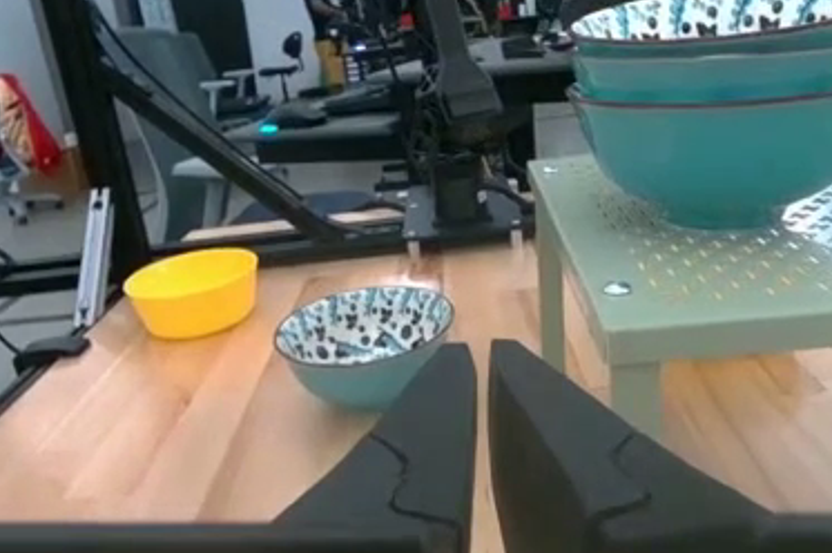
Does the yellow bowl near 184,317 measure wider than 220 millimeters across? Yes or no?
No
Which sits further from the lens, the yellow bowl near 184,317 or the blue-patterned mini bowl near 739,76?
The yellow bowl
